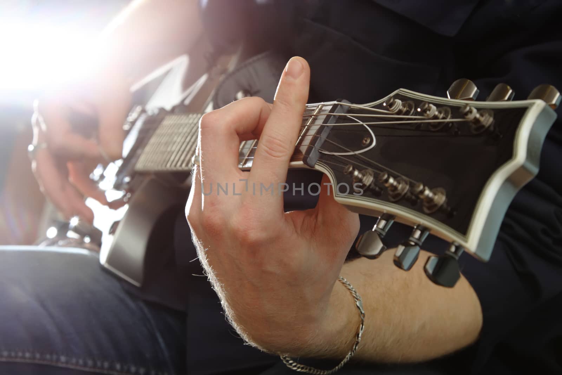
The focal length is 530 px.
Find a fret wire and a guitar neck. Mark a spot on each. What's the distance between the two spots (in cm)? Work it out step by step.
Fret wire: at (187, 139), depth ~ 47.6 cm
Guitar neck: at (185, 133), depth ~ 48.8 cm
Difference in the image plane ~ 0.8 cm
Depth difference = 48.8 - 47.6 = 1.2 cm
Straight-line distance = sqrt(difference in the image plane**2 + depth difference**2) = sqrt(0.8**2 + 1.2**2) = 1.4 cm
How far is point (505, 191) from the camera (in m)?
0.23
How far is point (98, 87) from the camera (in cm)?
59.1
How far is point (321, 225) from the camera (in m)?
0.30
